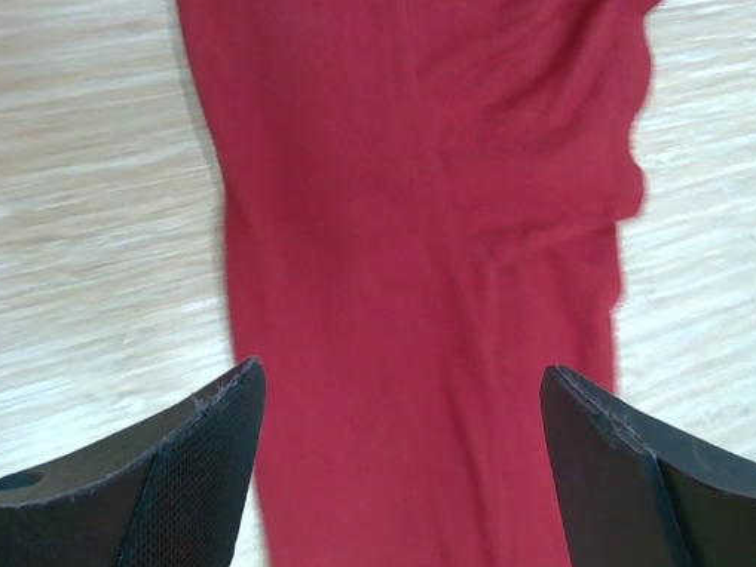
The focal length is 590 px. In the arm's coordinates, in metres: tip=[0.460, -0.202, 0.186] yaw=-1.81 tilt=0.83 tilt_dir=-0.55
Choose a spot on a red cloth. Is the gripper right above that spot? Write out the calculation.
Red cloth: pixel (421, 104)
Going straight down, the gripper lands at: (308, 307)
Gap right in the image ≈ 0.061 m
Gap up in the image ≈ 0.106 m
Image right, in the arm's axes = (cos(yaw), sin(yaw)) = (cos(-1.81), sin(-1.81)) = (-0.237, -0.972)
Image up, in the arm's axes = (-sin(yaw), cos(yaw)) = (0.972, -0.237)
Move = gap right × image right + gap up × image up = 0.061 × (-0.237, -0.972) + 0.106 × (0.972, -0.237) = (0.089, -0.084) m
New position = tip + move = (0.460, -0.202) + (0.089, -0.084) = (0.549, -0.286) m
Length of the move = √(0.089² + (-0.084)²) = 0.122 m
Lined up (within 0.02 m)? 0.122 ≥ 0.02, so no
